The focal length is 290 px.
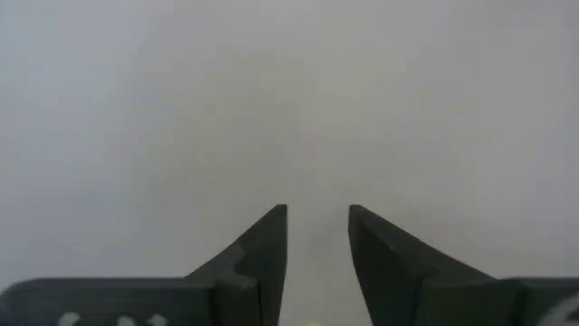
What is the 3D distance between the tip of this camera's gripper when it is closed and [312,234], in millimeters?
24

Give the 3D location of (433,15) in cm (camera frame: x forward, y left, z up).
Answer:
(12.1, -5.9, 6.2)

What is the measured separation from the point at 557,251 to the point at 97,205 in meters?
0.21

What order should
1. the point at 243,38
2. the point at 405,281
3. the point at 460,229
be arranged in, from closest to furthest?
the point at 405,281
the point at 243,38
the point at 460,229

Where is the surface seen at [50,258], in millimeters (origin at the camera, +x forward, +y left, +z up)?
(122, 102, -39)

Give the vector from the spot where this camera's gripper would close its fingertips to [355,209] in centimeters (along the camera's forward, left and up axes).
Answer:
(-0.9, -1.2, 0.4)

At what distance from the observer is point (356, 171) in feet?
0.42

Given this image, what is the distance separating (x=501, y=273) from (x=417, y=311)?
11.9 centimetres

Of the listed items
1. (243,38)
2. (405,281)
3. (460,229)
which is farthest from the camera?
(460,229)

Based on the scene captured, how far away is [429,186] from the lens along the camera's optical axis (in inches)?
5.23

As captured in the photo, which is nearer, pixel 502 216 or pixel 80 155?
pixel 80 155

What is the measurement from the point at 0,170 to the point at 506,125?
0.701 ft

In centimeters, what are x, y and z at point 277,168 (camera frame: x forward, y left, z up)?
(12.5, 0.6, -0.1)

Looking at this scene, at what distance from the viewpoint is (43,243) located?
12.0cm

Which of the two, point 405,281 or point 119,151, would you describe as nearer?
point 405,281

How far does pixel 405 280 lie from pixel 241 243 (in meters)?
0.04

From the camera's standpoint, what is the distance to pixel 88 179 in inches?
4.67

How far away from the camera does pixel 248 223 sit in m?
0.13

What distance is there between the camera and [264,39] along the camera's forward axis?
0.12 meters

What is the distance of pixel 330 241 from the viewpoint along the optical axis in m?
0.13

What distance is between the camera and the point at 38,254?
0.396 ft

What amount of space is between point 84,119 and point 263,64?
74mm

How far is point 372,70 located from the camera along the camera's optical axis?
12.2 cm

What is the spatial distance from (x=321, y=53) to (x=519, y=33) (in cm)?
8.7

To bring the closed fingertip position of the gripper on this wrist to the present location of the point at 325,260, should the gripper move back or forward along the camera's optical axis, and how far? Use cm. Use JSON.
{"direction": "forward", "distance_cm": 2.3}

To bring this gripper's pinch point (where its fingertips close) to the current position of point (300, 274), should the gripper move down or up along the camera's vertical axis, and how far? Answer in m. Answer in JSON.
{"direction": "down", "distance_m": 0.030}
